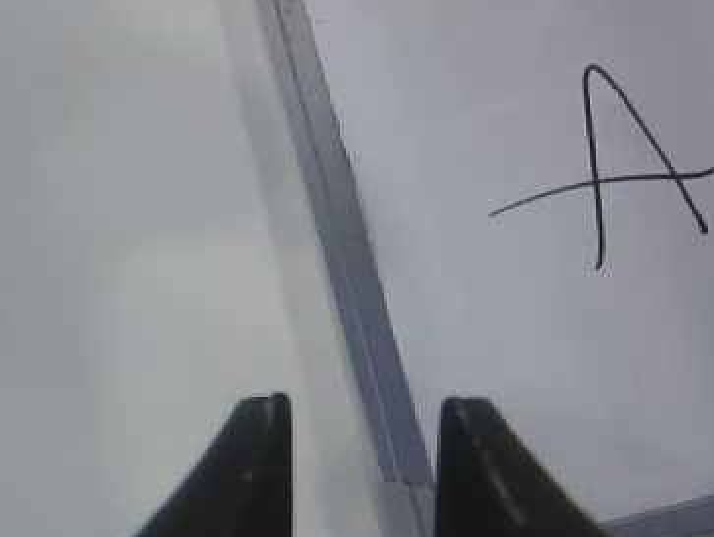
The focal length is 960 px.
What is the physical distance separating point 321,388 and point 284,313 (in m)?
0.03

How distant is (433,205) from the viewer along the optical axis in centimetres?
37.8

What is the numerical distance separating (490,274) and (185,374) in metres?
0.12

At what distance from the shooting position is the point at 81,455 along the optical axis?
1.168 ft

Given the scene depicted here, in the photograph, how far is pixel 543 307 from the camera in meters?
0.36

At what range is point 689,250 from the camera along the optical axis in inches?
14.57

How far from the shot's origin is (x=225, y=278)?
374 millimetres

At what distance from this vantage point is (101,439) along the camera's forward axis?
0.36 m

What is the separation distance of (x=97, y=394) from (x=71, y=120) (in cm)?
11.4

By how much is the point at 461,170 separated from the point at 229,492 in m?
0.30

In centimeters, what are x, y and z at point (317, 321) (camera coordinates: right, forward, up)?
(-1.5, 36.8, -2.0)

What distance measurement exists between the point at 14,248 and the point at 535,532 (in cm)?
33.1

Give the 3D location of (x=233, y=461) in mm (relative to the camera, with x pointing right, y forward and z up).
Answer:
(-12, 99, -19)

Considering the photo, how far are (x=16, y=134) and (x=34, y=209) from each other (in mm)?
35

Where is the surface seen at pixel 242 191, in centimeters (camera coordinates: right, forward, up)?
(-4.6, 38.4, 3.1)

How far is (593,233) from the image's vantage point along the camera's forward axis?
0.37 meters

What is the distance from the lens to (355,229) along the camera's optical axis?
1.235 feet

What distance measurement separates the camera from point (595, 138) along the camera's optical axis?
0.38 metres
